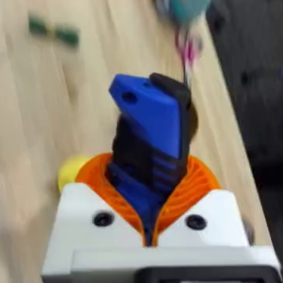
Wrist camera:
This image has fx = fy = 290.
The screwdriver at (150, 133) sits 15.3 centimeters from the camera.
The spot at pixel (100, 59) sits 59.1 centimeters from the camera.
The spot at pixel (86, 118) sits 55.3 centimeters from the camera.
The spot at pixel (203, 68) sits 72.0 centimeters from the camera.
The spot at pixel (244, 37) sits 223.9 centimeters from the camera.
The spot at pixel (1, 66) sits 49.9 centimeters from the camera.
